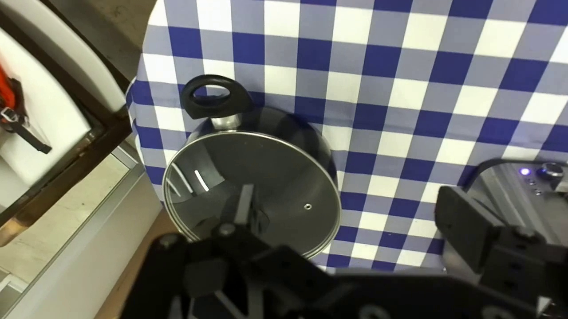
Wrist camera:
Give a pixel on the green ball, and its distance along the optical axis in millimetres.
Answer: no green ball visible
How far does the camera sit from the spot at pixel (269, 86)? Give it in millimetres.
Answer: 464
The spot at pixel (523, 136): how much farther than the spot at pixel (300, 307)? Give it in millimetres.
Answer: 365
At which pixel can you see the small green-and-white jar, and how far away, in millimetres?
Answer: not in frame
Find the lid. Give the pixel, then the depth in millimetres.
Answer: (284, 163), 503 mm
